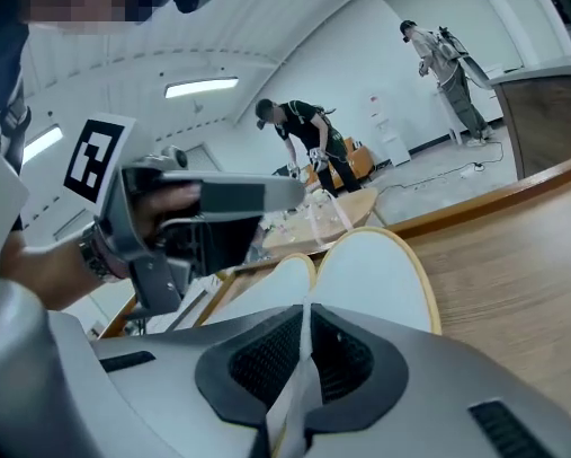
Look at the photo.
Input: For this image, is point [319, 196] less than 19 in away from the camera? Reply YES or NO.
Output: NO.
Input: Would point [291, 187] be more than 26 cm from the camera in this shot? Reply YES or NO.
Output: NO.
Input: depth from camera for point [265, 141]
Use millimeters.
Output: 3754 mm.
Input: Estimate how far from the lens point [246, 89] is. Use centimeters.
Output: 304.1 cm.
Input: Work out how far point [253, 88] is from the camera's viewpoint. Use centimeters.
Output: 293.7 cm.
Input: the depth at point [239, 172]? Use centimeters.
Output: 383.9 cm.
